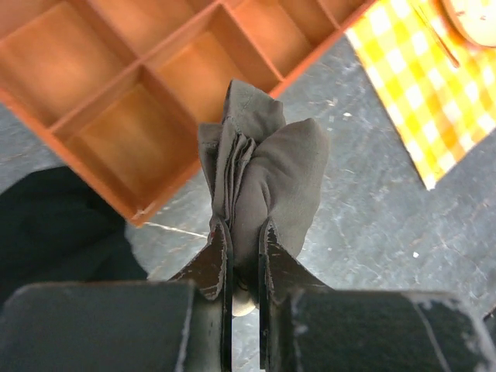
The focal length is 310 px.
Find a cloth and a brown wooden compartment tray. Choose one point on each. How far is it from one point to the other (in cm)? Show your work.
Cloth: pixel (264, 164), depth: about 14.5 cm
Brown wooden compartment tray: pixel (114, 80), depth: about 22.0 cm
Gap across the image: about 12.6 cm
Depth gap = 22.0 - 14.5 = 7.5 cm
Distance = sqrt(gap across the image^2 + depth gap^2) = sqrt(12.6^2 + 7.5^2) = 14.7 cm
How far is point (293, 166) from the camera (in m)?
0.15
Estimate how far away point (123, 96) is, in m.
0.26
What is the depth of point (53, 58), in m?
0.24
